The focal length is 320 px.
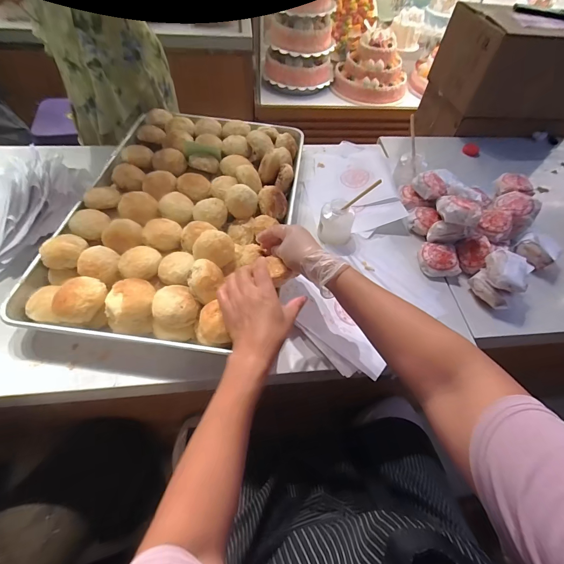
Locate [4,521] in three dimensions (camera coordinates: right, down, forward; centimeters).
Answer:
(-41.5, 35.8, 47.5)

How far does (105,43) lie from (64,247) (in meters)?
0.459

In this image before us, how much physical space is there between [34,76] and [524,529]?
2073 mm

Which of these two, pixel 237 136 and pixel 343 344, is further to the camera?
pixel 237 136

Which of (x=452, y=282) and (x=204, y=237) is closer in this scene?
(x=204, y=237)

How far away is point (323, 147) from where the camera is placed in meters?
0.813

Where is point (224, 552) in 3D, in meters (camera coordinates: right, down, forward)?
(-0.055, 0.259, 0.304)

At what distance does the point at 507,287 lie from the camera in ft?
1.707

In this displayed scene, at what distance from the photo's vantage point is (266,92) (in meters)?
1.493

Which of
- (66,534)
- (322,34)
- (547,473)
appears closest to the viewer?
(547,473)

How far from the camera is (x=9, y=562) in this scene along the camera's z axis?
17.79 inches

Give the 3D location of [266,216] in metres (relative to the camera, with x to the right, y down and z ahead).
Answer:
(-0.029, -0.122, 0.591)

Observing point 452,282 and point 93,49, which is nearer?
point 452,282

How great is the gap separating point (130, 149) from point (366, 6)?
1593 mm

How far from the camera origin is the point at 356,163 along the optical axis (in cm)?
77.3

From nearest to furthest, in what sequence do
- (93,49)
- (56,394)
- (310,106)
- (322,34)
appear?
(56,394) < (93,49) < (322,34) < (310,106)

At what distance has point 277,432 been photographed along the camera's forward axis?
656 mm

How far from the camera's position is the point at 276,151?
634 millimetres

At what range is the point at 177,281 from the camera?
1.625ft

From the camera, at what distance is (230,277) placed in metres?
0.437

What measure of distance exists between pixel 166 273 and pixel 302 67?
141.9cm

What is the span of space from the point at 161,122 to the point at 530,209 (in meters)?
0.791

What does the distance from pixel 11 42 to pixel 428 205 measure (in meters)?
1.778
